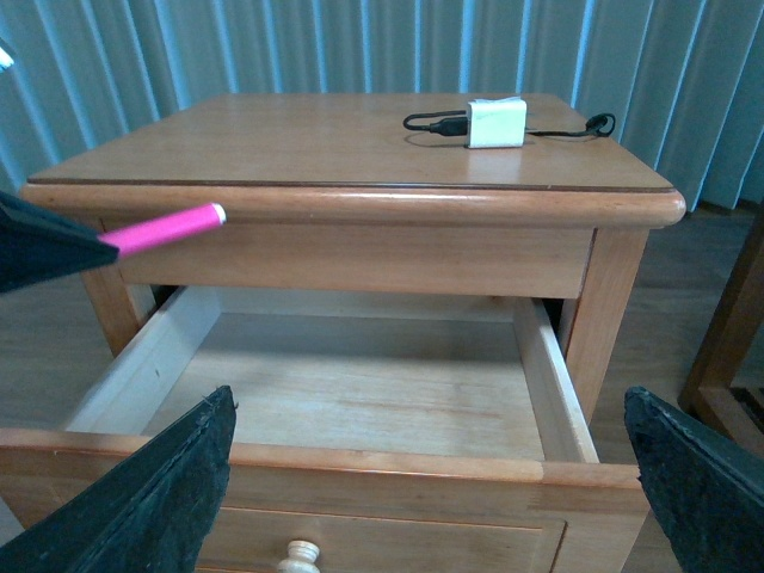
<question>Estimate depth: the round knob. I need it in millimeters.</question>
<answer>277 millimetres.</answer>
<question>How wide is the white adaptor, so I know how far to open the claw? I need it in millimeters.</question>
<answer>47 millimetres.</answer>
